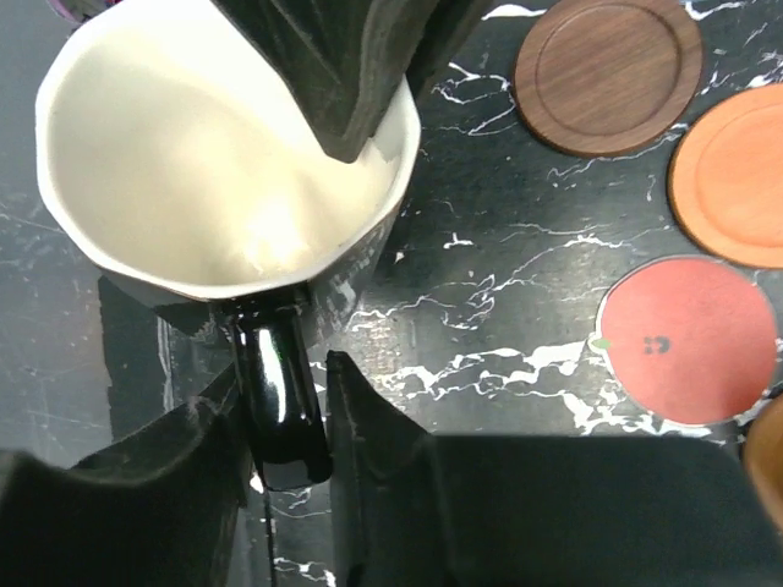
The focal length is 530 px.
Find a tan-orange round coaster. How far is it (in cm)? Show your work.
Position in the image: (754, 159)
Edge pixels: (752, 89), (752, 265)
Span in pixels = 265 − 89 = 176 px
True span ≈ 8.6 cm
Depth = focal length × true span / span in pixels = 530 × 8.6 / 176 = 25.9 cm
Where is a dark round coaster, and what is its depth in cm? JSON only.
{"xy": [609, 54], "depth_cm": 27.6}
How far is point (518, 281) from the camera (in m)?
0.298
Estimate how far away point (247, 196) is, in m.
0.155
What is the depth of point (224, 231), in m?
0.151
